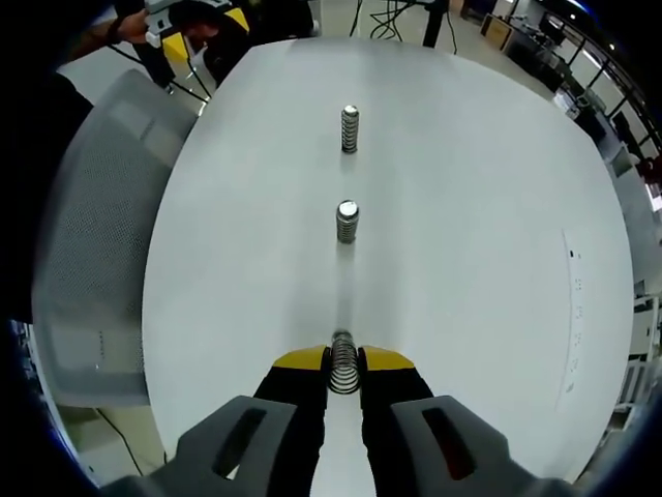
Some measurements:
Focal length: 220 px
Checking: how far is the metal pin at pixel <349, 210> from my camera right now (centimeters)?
13.8 cm
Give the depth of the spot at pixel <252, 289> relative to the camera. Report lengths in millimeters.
183 mm
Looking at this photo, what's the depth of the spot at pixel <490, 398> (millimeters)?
152 mm
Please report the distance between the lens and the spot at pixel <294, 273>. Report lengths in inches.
7.3 in
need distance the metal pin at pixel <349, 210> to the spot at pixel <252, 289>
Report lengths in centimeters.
11.2 cm
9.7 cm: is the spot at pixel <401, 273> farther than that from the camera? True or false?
True
